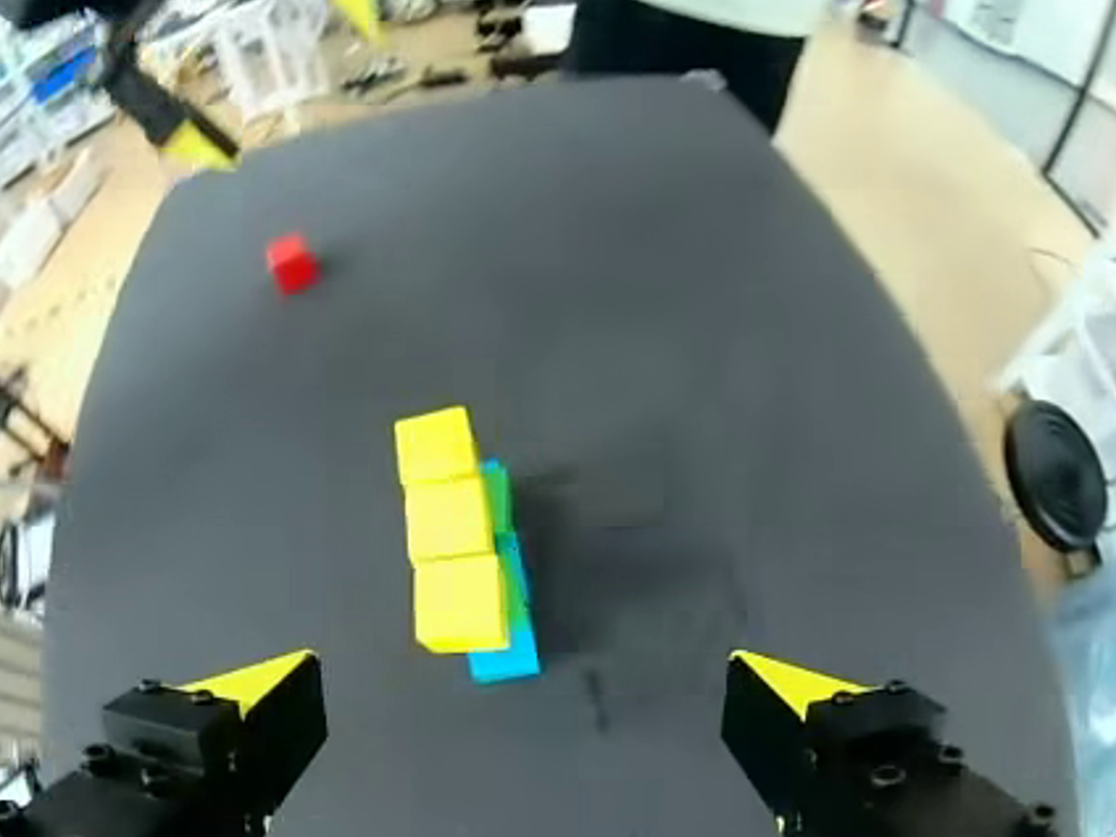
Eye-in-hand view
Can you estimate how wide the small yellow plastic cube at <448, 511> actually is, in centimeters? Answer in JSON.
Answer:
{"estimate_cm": 3.1}
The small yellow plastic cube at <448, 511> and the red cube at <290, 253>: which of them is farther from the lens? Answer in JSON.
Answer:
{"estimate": "red cube"}
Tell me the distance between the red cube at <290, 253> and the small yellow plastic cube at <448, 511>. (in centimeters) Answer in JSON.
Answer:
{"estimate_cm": 28.6}
